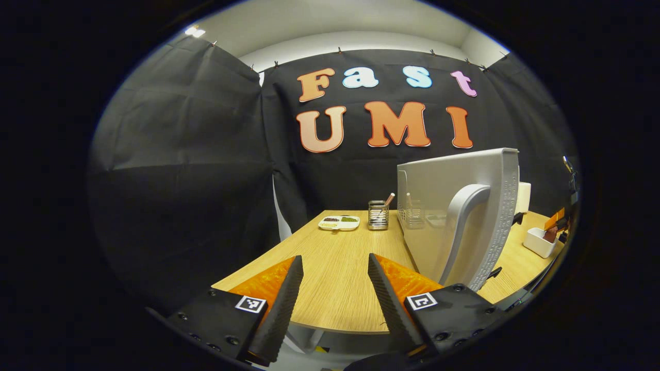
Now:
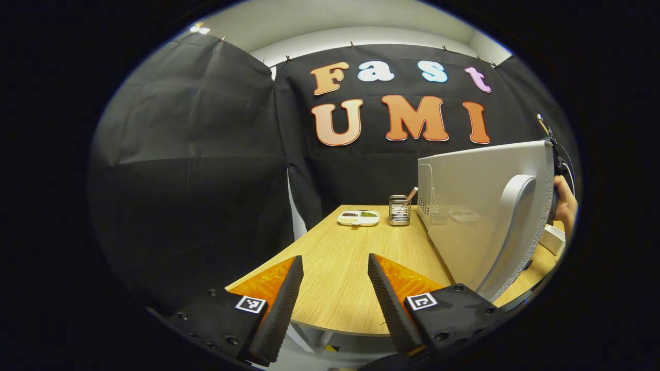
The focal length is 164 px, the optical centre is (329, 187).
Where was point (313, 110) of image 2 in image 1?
[298, 117]
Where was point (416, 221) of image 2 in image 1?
[395, 225]
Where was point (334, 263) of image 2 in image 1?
[311, 265]
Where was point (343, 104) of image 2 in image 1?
[327, 111]
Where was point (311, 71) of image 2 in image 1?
[297, 78]
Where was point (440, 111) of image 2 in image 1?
[422, 116]
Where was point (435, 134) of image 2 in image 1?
[416, 140]
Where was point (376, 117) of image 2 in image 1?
[359, 123]
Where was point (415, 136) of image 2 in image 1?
[397, 142]
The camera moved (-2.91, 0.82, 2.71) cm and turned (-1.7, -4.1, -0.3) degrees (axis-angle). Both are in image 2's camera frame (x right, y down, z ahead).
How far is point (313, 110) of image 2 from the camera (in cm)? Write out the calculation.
Same point in image 1: (298, 117)
Lens distortion: too large to triangulate
Estimated depth ≈ 94.1 cm
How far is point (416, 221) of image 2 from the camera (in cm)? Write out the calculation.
Same point in image 1: (395, 225)
Lens distortion: too large to triangulate
Estimated depth ≈ 56.6 cm
